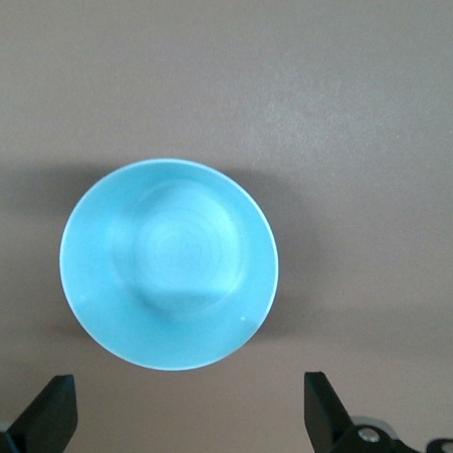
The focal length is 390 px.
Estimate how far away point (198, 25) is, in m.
0.224
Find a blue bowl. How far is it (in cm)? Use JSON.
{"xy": [170, 260], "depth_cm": 25.5}
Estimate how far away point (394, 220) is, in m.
0.245
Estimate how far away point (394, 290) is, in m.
0.255
